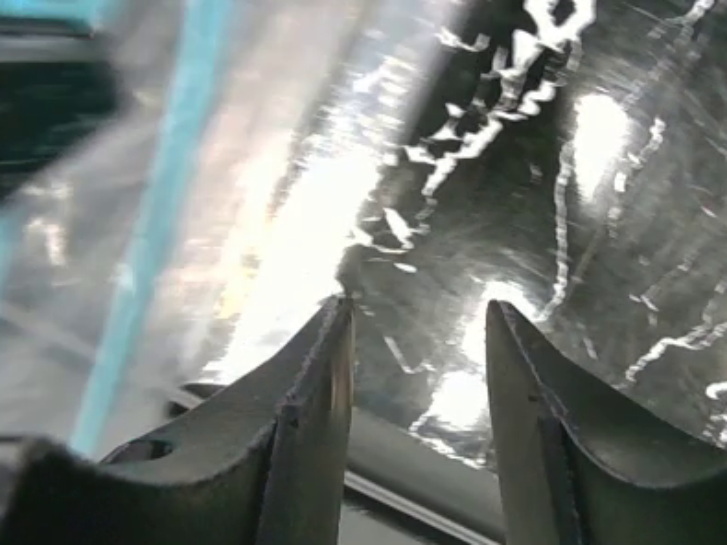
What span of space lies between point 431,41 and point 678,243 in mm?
114

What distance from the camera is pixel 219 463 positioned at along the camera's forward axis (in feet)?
0.24

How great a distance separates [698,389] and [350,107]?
16.7 cm

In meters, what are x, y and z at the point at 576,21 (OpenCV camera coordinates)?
(0.073, -0.086, 0.238)

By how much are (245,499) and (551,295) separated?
0.711ft

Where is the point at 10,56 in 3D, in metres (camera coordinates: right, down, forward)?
(-0.036, -0.022, 0.076)

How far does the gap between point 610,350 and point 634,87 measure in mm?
97

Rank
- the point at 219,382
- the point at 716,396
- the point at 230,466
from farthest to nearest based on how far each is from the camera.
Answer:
the point at 219,382 → the point at 716,396 → the point at 230,466

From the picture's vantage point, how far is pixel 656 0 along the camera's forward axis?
0.23m

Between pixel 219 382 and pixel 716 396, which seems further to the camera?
pixel 219 382

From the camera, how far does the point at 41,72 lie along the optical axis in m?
0.08

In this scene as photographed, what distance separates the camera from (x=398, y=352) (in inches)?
11.24

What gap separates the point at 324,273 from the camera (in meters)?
0.28

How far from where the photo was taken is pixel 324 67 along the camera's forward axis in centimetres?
26.1

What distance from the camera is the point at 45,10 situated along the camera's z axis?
81mm

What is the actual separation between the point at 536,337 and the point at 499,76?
0.502ft

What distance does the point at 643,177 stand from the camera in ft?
0.81

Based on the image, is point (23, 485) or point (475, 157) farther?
point (475, 157)

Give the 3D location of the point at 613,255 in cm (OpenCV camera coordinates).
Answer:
(9.1, -0.6, 25.6)

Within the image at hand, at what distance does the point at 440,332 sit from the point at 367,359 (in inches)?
1.26

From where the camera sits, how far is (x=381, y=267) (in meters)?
0.28

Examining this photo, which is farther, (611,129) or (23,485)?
(611,129)

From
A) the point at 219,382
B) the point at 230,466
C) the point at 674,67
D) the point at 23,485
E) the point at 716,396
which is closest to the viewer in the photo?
the point at 23,485
